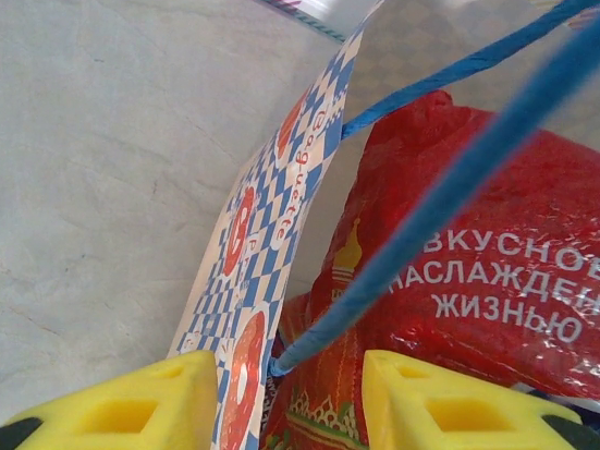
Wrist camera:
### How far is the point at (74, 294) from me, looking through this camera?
33 cm

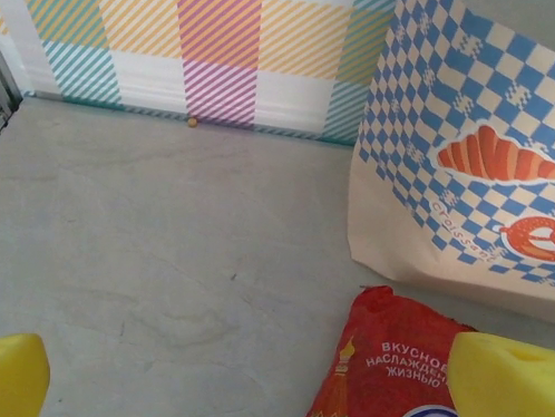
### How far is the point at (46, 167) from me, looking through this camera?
48 cm

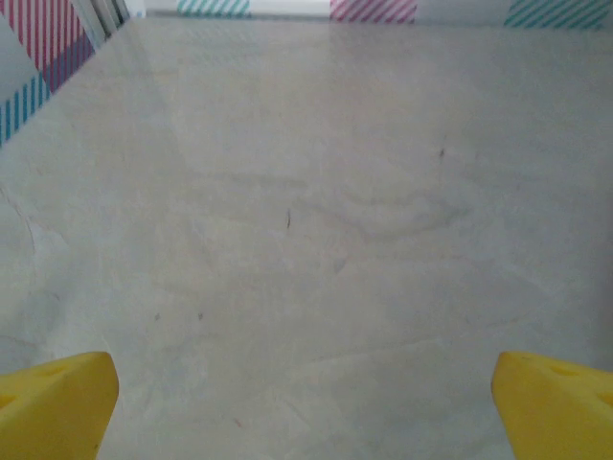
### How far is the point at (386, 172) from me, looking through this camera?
24 cm

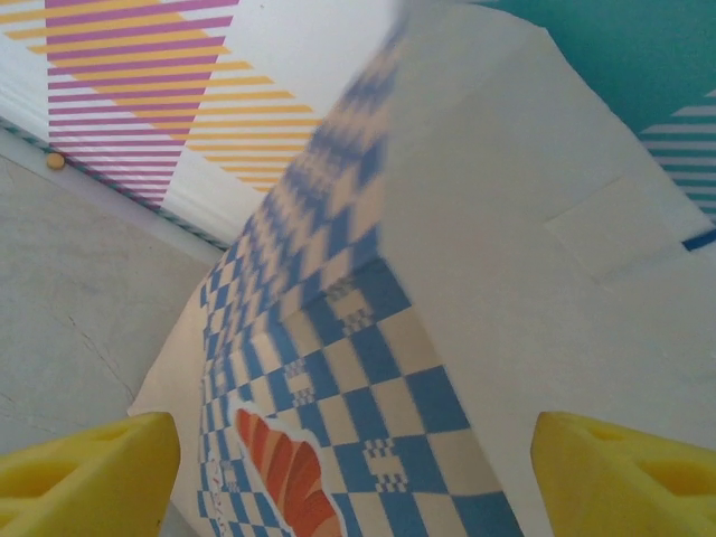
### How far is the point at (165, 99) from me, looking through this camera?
26 cm

